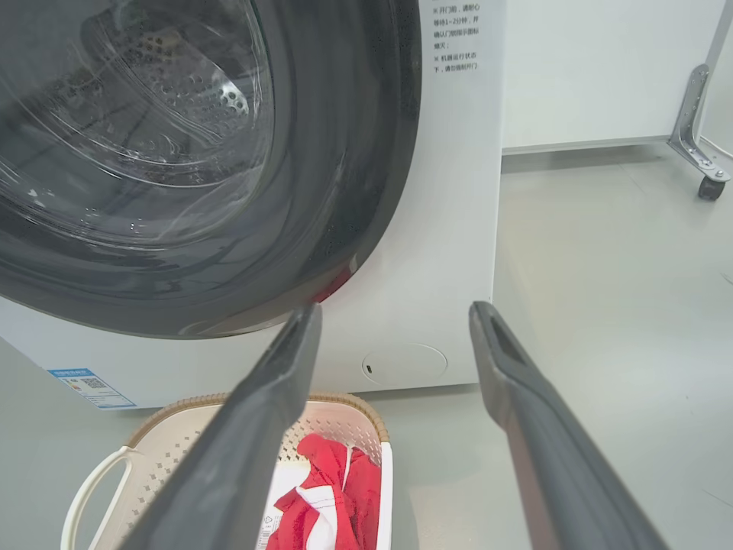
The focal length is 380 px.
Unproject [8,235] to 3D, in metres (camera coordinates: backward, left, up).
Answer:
(-0.391, 0.344, 0.037)

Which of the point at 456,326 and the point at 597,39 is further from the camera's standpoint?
the point at 597,39

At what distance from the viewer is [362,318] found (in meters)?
0.446

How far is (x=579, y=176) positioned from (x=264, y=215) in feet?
3.196

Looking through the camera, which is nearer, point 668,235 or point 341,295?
point 341,295

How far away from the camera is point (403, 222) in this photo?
360 millimetres

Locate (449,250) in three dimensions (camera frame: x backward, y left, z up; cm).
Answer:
(-37.9, -8.4, 2.5)

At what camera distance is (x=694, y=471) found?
40.3 centimetres

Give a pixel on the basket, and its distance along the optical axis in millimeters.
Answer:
(150,467), 445 millimeters

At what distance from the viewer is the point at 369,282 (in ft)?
1.341

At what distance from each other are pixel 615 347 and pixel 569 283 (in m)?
0.167

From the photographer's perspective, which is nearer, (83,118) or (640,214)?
(83,118)

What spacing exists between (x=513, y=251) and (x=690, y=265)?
342 millimetres

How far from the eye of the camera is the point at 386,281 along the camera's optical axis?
0.407 metres

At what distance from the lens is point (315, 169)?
0.312m

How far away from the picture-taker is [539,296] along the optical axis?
69.2 centimetres

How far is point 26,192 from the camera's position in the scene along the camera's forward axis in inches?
15.19

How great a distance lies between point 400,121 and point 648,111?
931 millimetres
